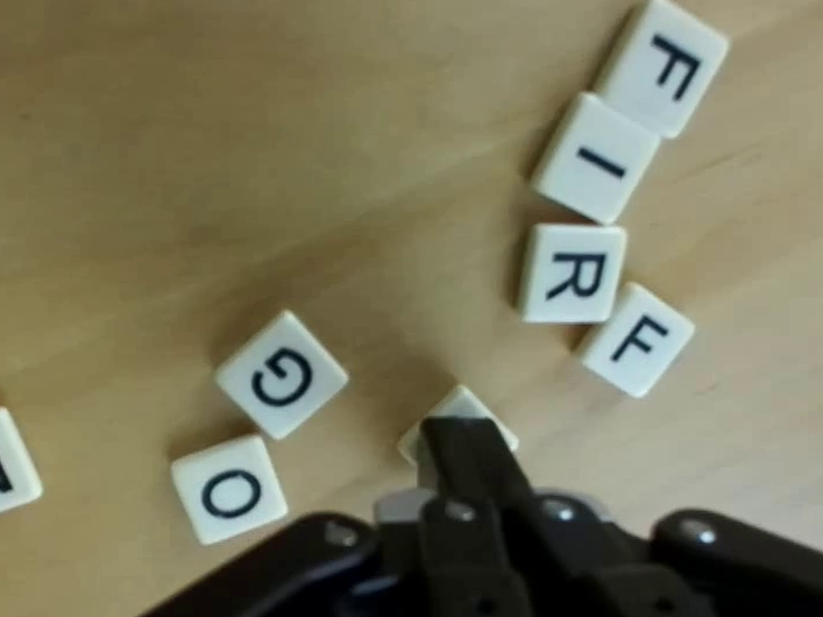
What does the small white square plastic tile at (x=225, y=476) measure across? 0.018 metres
